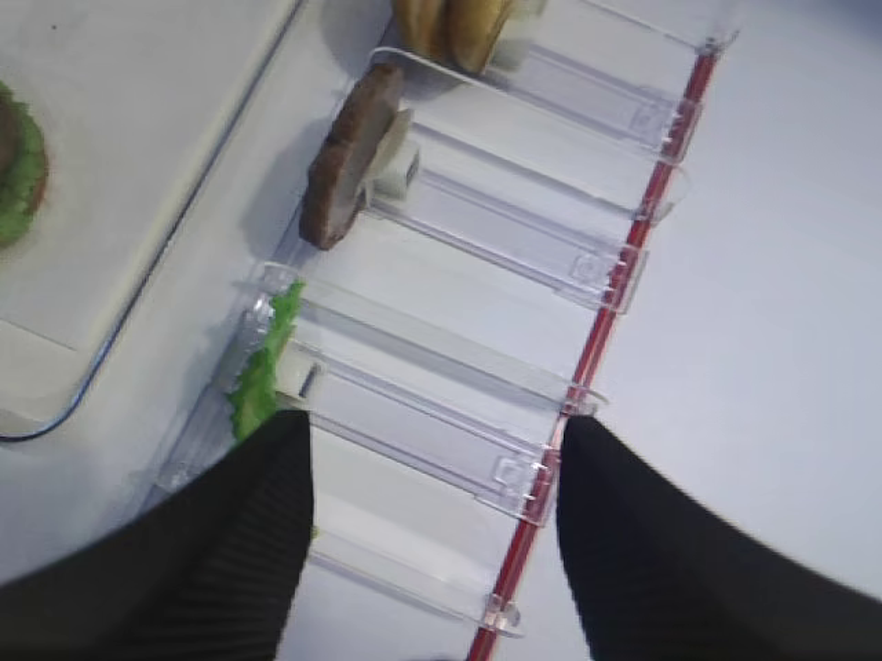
need to line the fingers up with the red strip, which way, left or right?
a. left
b. right
b. right
how far in front of the tool tip is the red strip, along the approach
a. 0.113 m
b. 0.179 m
c. 0.072 m
d. 0.282 m
d. 0.282 m
